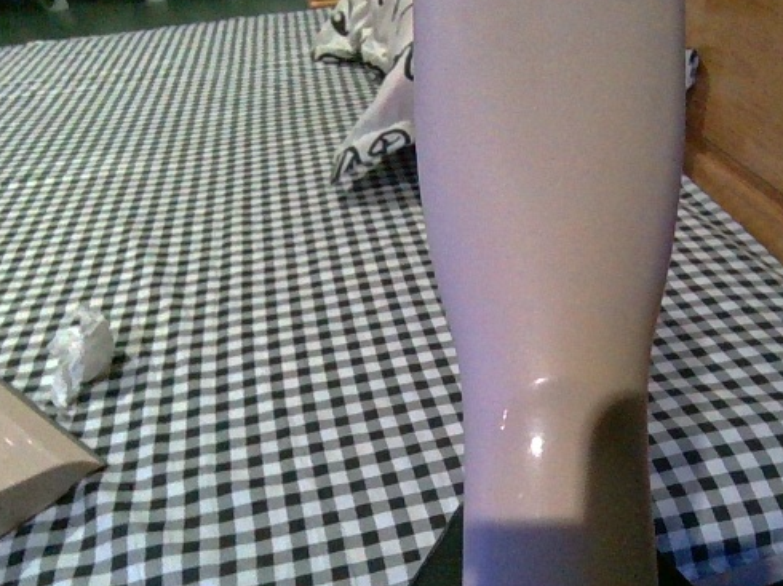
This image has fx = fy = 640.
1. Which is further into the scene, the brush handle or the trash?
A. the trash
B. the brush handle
A
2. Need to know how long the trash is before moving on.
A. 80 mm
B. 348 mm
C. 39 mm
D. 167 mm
A
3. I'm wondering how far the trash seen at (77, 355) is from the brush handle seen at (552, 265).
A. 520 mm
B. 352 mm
A
